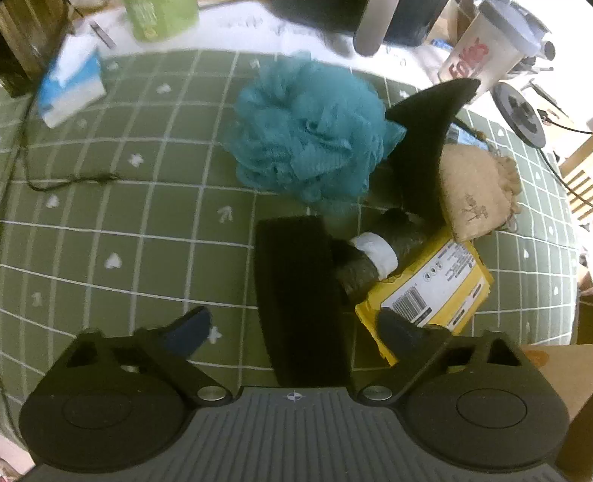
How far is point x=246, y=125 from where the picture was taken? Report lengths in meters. I'd say 0.184 meters.
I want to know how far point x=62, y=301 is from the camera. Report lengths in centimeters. Around 18.7 centimeters.
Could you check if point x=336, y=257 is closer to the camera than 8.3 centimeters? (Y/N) N
